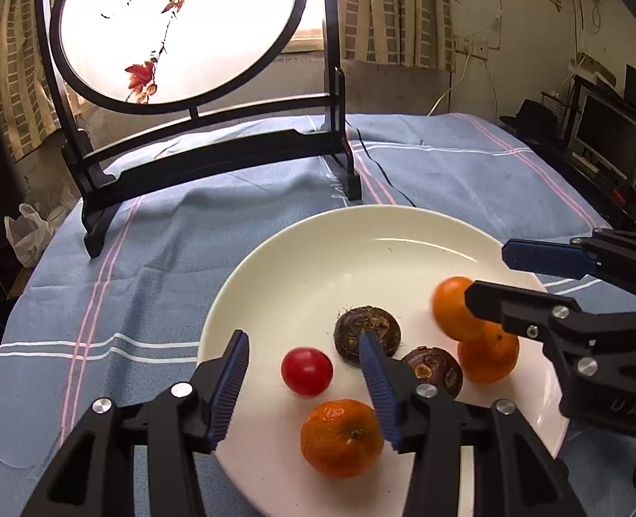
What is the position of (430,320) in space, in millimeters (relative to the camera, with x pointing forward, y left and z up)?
(189, -83, -45)

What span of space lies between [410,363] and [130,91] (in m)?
0.37

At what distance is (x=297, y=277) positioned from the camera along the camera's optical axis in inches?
8.40

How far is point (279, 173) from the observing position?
1.212 feet

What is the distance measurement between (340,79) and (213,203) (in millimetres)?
212

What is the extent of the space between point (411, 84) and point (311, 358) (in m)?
1.11

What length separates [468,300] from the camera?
11.3 centimetres

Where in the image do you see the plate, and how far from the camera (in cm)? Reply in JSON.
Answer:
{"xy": [308, 251], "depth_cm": 22.4}

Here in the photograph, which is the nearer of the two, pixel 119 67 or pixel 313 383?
pixel 313 383

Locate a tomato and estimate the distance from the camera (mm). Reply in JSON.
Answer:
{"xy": [306, 371], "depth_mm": 138}

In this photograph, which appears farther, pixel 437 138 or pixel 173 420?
pixel 437 138

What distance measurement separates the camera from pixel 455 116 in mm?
561

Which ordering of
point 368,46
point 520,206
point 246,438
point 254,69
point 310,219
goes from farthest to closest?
point 368,46, point 520,206, point 254,69, point 310,219, point 246,438

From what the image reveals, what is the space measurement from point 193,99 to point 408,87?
3.106 feet

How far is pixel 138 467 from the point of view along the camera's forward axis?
112mm

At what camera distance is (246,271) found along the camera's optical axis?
0.20 meters

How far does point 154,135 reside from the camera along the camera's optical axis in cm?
26.7

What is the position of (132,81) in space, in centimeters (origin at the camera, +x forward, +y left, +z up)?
(21.1, 20.2, 20.1)

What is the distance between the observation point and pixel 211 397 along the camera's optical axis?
71 millimetres
